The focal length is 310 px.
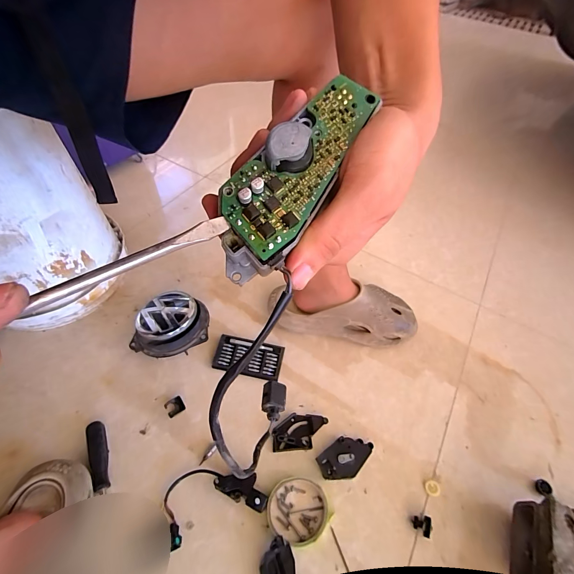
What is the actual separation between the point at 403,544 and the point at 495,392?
314 millimetres

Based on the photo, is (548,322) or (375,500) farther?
(548,322)

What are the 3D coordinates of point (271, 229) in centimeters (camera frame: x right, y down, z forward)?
(-0.7, -2.7, 14.2)

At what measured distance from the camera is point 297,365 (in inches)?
23.02

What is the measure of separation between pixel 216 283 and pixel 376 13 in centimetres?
56.3

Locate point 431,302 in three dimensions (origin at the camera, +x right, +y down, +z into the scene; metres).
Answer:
(0.326, 0.035, 0.687)

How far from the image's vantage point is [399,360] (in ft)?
1.962

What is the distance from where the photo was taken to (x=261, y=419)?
0.521m

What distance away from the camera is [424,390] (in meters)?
0.565

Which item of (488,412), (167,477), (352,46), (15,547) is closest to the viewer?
(352,46)

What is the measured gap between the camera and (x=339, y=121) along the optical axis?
0.512ft

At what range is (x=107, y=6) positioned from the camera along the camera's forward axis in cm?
25.5

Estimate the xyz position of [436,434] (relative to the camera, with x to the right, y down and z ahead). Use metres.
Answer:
(0.256, 0.251, 0.522)

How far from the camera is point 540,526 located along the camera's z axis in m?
0.384

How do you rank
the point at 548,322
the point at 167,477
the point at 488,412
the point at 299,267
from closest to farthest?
1. the point at 299,267
2. the point at 167,477
3. the point at 488,412
4. the point at 548,322

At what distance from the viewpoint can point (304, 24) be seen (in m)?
0.265

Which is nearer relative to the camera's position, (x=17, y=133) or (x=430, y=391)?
(x=17, y=133)

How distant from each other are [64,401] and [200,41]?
0.566 metres

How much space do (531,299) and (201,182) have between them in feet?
2.955

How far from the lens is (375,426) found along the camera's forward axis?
1.716 ft

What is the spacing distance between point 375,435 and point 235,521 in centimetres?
25.0

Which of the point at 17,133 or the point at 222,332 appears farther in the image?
the point at 222,332

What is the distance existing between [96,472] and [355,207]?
52.8 centimetres
